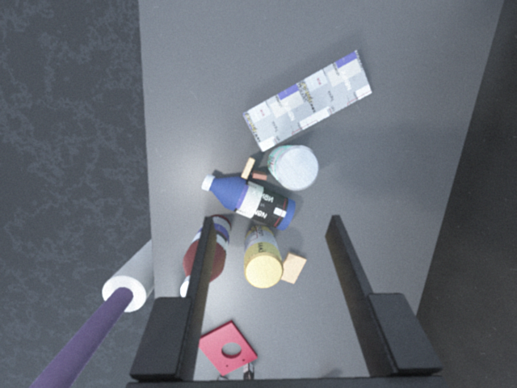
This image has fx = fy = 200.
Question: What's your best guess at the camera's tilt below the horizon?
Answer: Around 77 deg.

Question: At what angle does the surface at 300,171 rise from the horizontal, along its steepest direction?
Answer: Around 0 deg.

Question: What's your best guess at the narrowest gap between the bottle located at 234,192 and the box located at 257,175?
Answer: Around 1.2cm.

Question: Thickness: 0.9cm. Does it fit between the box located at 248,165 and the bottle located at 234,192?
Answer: Nope.

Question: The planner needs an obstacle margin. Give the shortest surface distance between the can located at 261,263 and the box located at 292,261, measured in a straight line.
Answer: Around 3.9cm.

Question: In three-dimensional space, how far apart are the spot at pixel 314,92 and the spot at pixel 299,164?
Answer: Around 15.0cm.

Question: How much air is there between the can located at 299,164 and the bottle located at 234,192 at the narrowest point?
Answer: Around 2.6cm.

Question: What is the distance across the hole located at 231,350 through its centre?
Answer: Around 5.0cm.

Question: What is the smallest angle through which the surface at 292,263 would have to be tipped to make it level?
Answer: Around 0 deg.

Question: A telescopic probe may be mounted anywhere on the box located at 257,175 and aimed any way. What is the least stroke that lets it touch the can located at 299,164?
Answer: Around 1.0cm.

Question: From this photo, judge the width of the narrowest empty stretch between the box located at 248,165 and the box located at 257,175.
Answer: Around 0.8cm.

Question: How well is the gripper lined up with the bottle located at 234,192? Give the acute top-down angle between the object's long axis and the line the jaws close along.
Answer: Around 24 deg.

